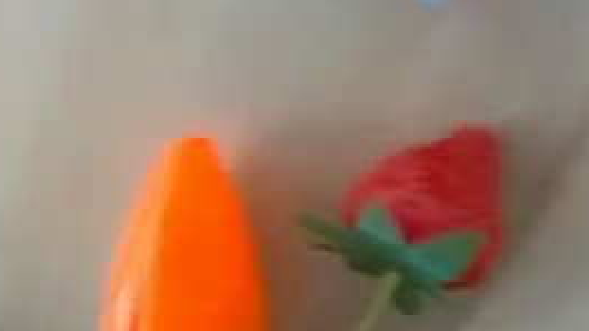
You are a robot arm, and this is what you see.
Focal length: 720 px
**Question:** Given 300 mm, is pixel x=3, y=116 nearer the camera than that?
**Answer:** Yes

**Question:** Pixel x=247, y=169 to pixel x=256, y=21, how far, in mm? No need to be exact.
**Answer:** It's about 34 mm.

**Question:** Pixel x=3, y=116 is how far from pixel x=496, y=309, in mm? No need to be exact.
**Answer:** About 129 mm apart.

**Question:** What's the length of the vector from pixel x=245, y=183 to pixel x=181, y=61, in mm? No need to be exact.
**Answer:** About 32 mm.

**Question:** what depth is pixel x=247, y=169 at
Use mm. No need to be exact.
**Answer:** 174 mm.

